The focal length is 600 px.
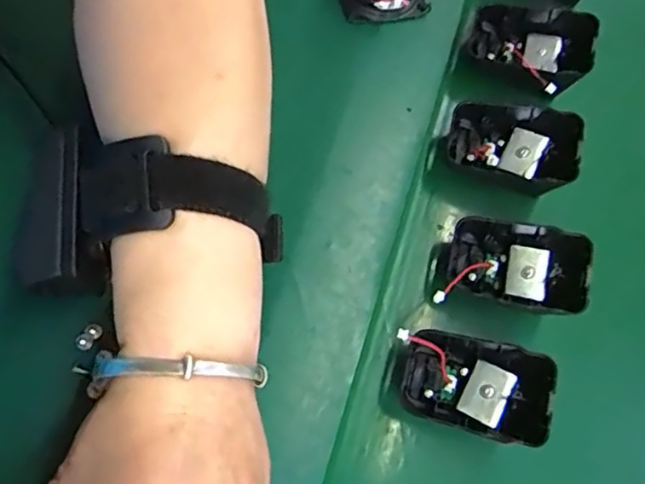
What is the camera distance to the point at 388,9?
0.354 m

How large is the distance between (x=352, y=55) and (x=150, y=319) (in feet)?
0.686

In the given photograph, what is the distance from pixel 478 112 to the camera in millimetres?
342

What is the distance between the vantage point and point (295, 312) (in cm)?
30.5

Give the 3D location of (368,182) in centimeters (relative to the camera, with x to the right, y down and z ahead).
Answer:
(2.5, -3.2, 32.6)

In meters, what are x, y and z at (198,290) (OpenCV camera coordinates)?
(-0.044, 0.017, 0.214)

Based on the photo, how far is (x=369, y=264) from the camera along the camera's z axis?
1.045ft

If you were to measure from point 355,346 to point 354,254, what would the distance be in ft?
0.159

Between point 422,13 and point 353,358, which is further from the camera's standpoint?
point 422,13

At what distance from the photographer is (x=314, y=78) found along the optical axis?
1.111 ft

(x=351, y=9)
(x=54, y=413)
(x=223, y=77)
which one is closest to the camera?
(x=223, y=77)

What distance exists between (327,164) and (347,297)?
73 mm

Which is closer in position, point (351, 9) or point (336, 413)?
point (336, 413)

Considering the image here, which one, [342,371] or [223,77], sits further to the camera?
[342,371]

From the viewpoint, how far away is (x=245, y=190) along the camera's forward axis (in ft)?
0.760

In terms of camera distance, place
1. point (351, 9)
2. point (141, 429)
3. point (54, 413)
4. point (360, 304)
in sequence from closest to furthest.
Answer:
1. point (141, 429)
2. point (54, 413)
3. point (360, 304)
4. point (351, 9)

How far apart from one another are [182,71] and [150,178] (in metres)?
0.042

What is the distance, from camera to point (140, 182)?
0.216 meters

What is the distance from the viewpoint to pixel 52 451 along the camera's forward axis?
27.0 cm

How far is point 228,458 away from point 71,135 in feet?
0.503

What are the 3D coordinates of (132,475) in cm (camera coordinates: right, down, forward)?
(-6.2, 7.6, 19.4)

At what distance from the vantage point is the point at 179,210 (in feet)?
0.705
